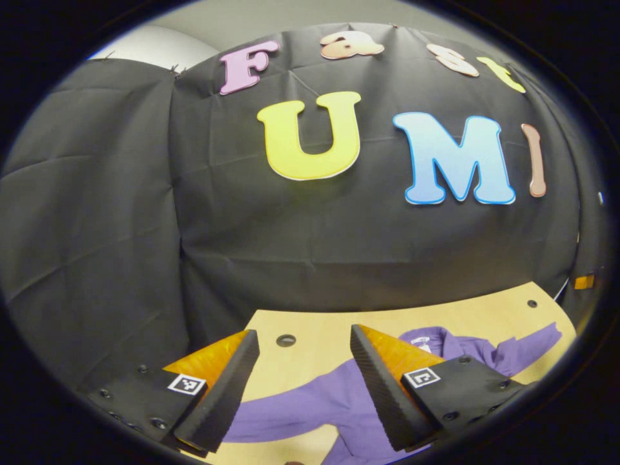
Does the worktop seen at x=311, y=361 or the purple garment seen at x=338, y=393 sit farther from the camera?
It's the worktop.
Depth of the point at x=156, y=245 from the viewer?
About 28.0 inches from the camera.
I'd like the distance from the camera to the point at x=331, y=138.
24.2 inches from the camera.
